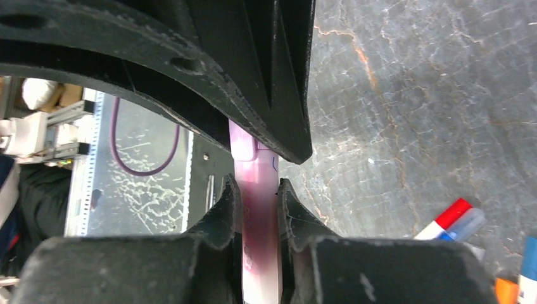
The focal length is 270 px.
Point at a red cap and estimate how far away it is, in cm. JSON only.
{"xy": [453, 212], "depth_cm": 23.5}
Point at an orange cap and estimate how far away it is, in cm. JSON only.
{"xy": [506, 287], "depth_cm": 3.1}
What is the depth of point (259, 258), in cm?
13.1
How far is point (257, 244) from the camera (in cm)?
13.1
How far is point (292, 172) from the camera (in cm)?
34.1
